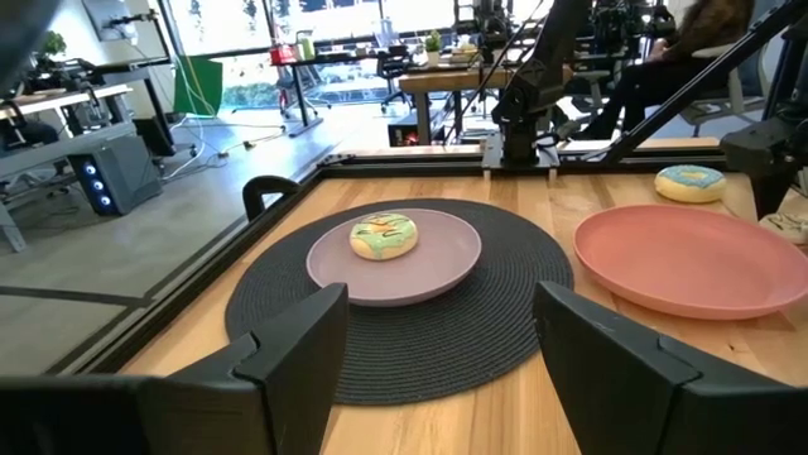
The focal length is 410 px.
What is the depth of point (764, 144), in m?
0.405
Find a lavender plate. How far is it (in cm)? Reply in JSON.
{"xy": [442, 258], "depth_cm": 47.3}
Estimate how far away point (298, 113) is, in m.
4.898
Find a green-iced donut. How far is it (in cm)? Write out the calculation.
Pixel: (381, 236)
Edge pixels: (349, 236), (417, 236)
Size in the image = 417 - 349 = 68 px
Actual size ~ 8.1 cm
Depth = focal length * actual size / size in the image = 410 * 8.1 / 68 = 48.8 cm
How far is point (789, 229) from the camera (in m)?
0.469
